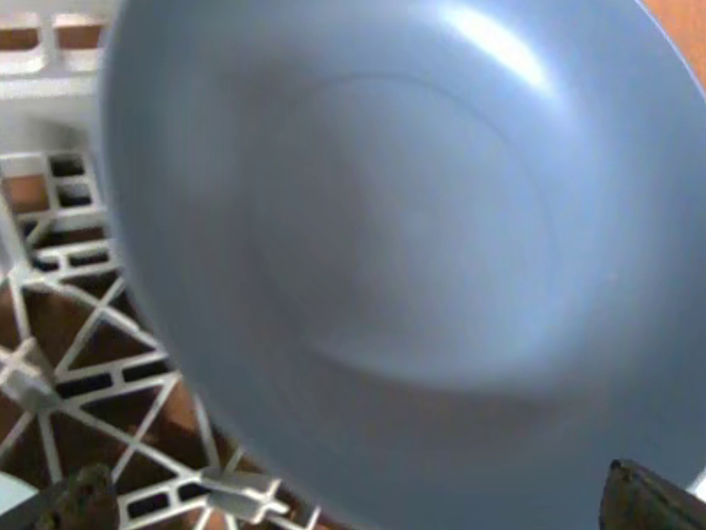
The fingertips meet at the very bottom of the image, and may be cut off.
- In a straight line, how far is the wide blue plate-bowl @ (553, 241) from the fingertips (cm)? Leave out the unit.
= 17.5
